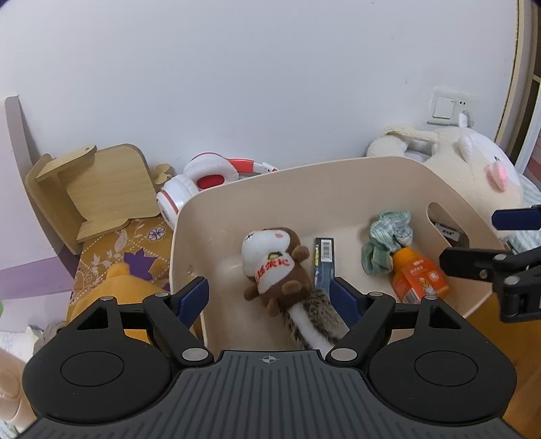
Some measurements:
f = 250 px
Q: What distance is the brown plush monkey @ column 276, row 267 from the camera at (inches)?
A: 9.0 in
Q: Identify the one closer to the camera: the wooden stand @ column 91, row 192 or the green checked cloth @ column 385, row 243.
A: the green checked cloth
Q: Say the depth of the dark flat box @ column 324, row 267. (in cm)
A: 28.2 cm
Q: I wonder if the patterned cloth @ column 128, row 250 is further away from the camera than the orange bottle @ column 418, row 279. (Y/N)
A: Y
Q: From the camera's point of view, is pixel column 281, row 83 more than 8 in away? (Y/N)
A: Y
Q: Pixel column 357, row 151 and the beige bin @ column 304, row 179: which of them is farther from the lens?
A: pixel column 357, row 151
